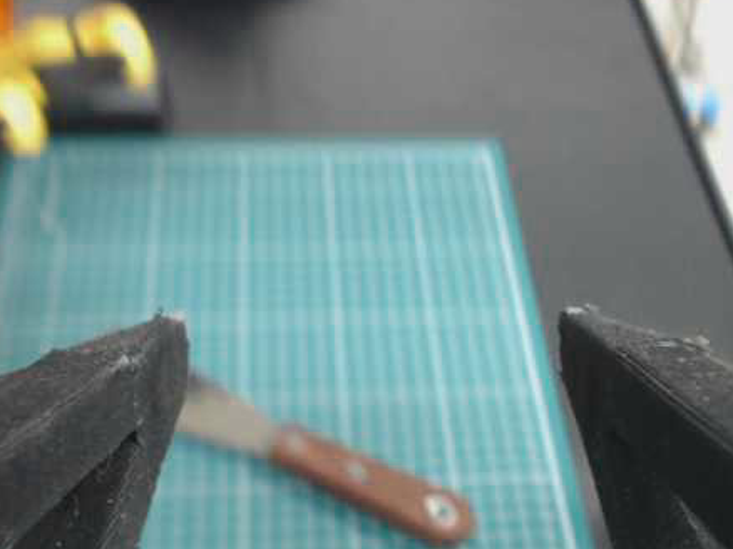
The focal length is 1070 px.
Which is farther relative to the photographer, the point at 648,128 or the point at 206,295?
the point at 648,128

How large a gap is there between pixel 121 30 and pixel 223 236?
21.9 cm

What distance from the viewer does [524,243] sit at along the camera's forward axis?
615mm

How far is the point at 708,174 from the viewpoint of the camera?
0.66m

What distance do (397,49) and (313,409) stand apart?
30.4 cm

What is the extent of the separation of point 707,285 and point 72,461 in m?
0.54

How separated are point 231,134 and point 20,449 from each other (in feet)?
1.91

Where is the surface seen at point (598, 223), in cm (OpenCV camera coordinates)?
(13.7, -3.0, 62.8)

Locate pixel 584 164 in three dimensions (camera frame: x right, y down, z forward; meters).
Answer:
(0.136, -0.068, 0.662)

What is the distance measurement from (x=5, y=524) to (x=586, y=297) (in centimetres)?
51.8

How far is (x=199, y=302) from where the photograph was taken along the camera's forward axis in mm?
574

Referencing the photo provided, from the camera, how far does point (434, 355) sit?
1.825 feet

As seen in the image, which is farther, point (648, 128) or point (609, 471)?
point (648, 128)

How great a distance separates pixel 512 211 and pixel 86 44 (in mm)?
306

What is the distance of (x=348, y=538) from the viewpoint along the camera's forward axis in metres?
0.48

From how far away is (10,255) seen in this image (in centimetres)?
59.1

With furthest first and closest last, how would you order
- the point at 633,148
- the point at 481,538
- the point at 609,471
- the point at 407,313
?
the point at 633,148, the point at 407,313, the point at 481,538, the point at 609,471

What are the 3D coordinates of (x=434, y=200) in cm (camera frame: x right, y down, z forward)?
(4.0, -4.4, 63.5)

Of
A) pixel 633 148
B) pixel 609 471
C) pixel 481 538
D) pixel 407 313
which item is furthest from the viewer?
pixel 633 148

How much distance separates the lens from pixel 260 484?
0.50 meters

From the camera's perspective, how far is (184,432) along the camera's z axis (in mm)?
516

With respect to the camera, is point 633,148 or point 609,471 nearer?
point 609,471

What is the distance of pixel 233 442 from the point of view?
0.51 m
